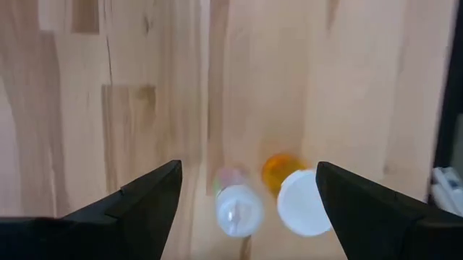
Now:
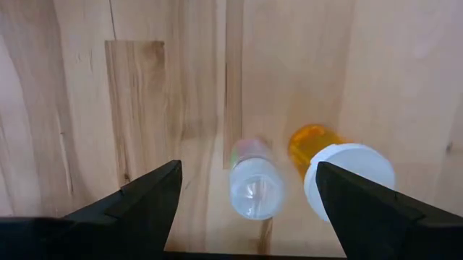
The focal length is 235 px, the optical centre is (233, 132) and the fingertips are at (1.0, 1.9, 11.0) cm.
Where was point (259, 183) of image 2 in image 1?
[239, 206]
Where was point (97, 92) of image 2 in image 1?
[91, 129]
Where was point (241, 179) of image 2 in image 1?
[226, 202]
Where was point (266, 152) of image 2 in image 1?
[244, 178]
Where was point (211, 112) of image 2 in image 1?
[196, 144]
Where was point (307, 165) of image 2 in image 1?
[278, 188]
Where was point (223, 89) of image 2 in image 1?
[206, 125]
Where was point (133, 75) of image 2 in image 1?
[126, 115]
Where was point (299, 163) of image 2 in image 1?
[271, 187]
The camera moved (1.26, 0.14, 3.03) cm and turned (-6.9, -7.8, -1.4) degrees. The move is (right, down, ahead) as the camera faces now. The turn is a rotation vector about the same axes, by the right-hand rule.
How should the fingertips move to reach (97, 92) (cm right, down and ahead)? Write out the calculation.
Same point in image 1: (91, 129)
Lens distortion: small
Corrected for the turn = (91, 129) rotated by (6.9, 7.8, 1.4) degrees = (131, 99)
Shift in x = 131 - 97 = 34 px
Pixels from centre = 131 - 233 = -102 px
Depth = (focal length · move right - pixels from centre · move ahead) / shift = (235 · 1.26 - (-102) · 3.03) / 34 = (296.1 - (-309.06)) / 34 = 605.16 / 34 = 17.8 cm
Right of the camera = (x - centre x) · depth / focal length = (97 - 233) · 17.8 / 235 = -10.3 cm
Down from the camera = (y - centre y) · depth / focal length = (92 - 132) · 17.8 / 235 = -3.0 cm
Offset = (right, down, depth) - fingertips = (-10.3, -3.0, 17.8) - (1.0, 1.9, 11.0) = (-11.3, -4.9, 6.8) cm
Between the fingers? no
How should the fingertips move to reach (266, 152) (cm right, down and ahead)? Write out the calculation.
Same point in image 1: (244, 178)
Lens distortion: small
Corrected for the turn = (244, 178) rotated by (6.9, 7.8, 1.4) degrees = (275, 150)
Shift in x = 275 - 266 = 9 px, too small to triangulate
Depth ≈ 18.6 cm
Right of the camera = (x - centre x) · depth / focal length = (266 - 233) · 18.6 / 235 = 2.6 cm
Down from the camera = (y - centre y) · depth / focal length = (152 - 132) · 18.6 / 235 = 1.6 cm
Offset = (right, down, depth) - fingertips = (2.6, 1.6, 18.6) - (1.0, 1.9, 11.0) = (1.6, -0.3, 7.6) cm
Between the fingers? no
